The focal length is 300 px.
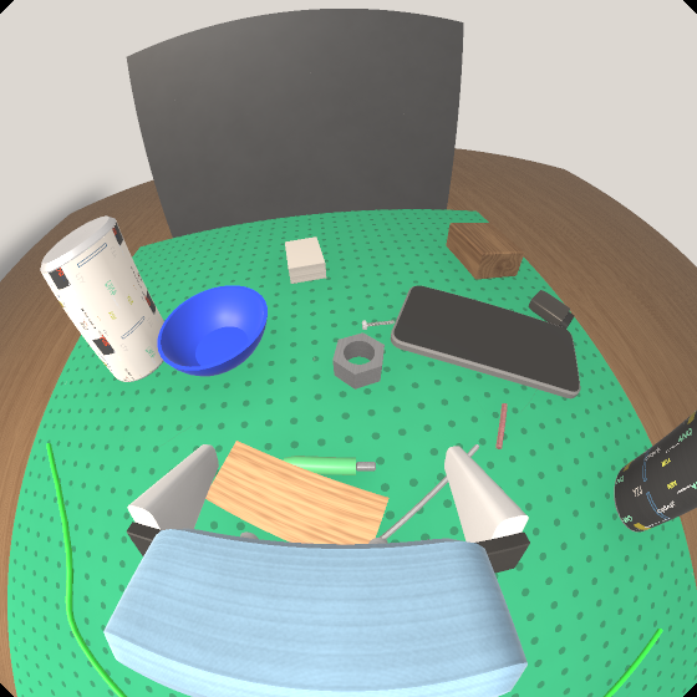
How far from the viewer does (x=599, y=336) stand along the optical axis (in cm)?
104.4

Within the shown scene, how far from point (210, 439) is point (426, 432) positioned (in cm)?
13.8

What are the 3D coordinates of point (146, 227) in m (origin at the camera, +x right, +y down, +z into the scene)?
(-1.706, -1.023, 1.995)

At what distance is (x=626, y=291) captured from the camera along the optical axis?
1292mm

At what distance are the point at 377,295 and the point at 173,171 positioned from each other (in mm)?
459

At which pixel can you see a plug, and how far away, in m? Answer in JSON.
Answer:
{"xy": [331, 464], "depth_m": 0.155}

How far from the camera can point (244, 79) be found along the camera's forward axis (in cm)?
31.9

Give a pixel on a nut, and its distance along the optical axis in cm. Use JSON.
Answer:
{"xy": [359, 350], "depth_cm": 21.4}

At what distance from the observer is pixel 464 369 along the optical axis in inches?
8.22

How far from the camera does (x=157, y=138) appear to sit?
0.357 m

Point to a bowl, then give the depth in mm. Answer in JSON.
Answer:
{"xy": [213, 330], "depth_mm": 237}

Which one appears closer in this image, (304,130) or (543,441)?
(543,441)

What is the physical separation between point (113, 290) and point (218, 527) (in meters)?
0.162

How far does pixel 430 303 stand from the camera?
0.246 metres

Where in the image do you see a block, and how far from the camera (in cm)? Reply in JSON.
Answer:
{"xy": [294, 500], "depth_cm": 11.6}

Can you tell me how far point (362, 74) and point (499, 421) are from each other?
1.696 ft

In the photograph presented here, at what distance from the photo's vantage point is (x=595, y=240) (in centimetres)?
174.0

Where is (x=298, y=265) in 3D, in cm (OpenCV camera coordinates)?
(-4.7, -7.7, 27.1)

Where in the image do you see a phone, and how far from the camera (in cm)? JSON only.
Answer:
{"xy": [488, 340], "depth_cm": 21.6}

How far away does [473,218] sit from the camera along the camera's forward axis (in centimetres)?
38.9

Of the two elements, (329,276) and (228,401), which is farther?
(329,276)

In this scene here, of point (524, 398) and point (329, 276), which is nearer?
point (524, 398)

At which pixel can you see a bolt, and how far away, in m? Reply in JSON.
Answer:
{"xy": [372, 324], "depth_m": 0.235}
